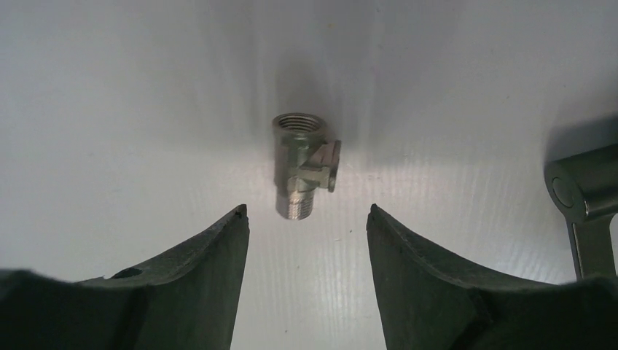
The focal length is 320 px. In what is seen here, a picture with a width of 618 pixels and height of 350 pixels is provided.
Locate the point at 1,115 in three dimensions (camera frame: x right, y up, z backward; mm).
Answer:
(-175, 34, -175)

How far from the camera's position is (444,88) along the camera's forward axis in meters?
0.145

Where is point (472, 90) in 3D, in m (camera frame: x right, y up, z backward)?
(0.074, 0.039, -0.143)

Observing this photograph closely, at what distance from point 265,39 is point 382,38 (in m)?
0.053

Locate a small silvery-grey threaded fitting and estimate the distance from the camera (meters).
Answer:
[304,164], 0.146 meters

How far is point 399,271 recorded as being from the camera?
9.5cm

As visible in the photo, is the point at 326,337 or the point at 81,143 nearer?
the point at 81,143

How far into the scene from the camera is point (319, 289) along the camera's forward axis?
21.3 centimetres

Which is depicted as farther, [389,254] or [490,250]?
[490,250]

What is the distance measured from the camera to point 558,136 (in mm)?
149

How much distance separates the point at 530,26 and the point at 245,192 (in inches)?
6.21

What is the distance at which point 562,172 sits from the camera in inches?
5.59

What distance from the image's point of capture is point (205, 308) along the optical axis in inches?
3.34

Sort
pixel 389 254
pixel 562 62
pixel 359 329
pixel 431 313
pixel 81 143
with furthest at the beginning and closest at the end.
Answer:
1. pixel 359 329
2. pixel 81 143
3. pixel 562 62
4. pixel 389 254
5. pixel 431 313

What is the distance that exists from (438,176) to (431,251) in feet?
0.273

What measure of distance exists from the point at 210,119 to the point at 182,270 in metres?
0.105

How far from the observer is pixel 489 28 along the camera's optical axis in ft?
0.431

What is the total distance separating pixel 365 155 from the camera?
0.539 feet
